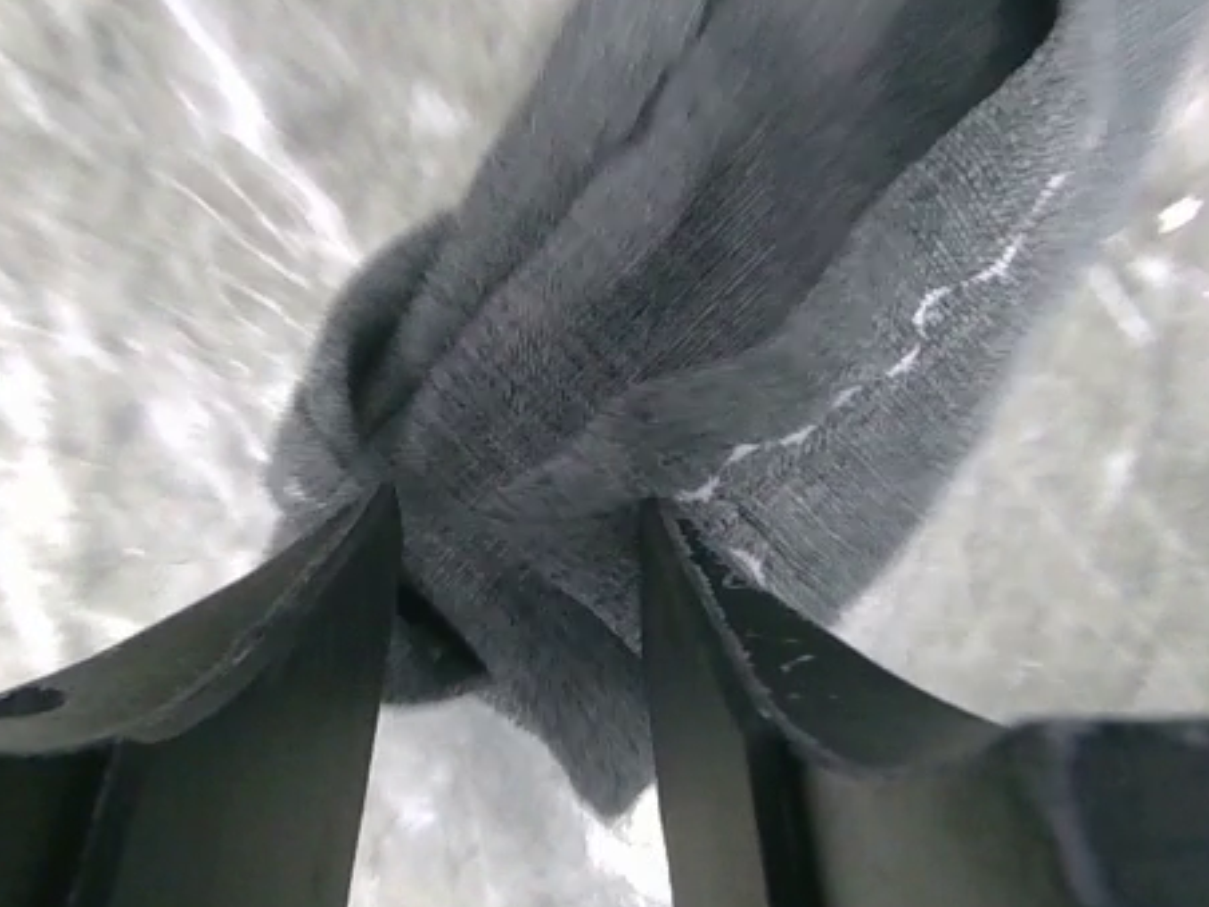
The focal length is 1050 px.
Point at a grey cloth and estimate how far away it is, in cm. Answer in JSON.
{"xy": [833, 129], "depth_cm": 18.2}
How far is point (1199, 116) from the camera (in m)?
0.187
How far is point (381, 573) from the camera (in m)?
0.137
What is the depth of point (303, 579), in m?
0.108
